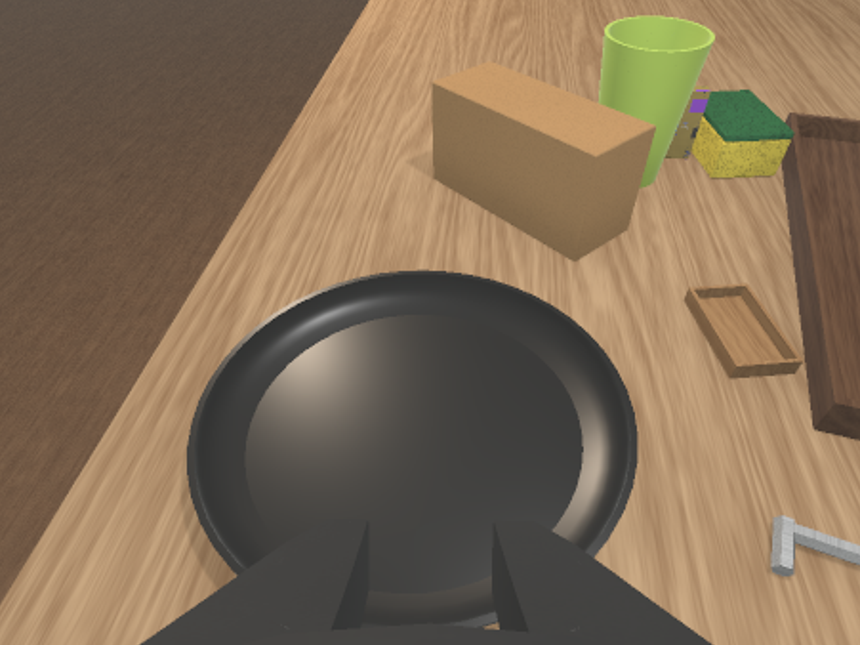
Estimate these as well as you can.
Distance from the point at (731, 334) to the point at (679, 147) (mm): 239
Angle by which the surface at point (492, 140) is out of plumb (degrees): 0
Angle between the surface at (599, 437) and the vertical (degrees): 64
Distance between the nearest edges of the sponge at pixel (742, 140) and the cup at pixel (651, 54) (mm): 40
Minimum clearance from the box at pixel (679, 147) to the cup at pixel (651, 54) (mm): 15
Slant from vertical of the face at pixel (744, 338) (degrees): 90
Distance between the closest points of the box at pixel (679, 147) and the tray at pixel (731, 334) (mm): 196
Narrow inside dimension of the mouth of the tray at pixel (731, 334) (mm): 36
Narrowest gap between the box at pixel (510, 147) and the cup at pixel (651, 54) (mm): 34
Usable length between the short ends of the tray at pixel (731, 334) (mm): 68
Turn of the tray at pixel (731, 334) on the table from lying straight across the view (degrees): 86
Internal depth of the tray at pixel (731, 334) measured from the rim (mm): 9
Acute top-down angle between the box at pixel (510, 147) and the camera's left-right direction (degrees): 50
